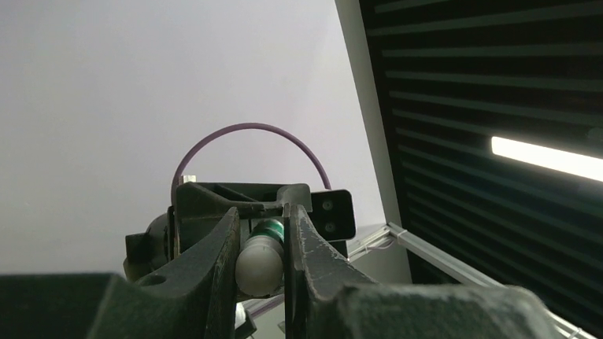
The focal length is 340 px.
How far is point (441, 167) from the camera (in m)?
2.491
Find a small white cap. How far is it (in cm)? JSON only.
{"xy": [260, 271], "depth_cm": 12.3}
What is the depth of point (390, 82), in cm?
258.6
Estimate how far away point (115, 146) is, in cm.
67.6
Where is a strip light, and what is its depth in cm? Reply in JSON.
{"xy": [586, 166], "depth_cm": 162.8}
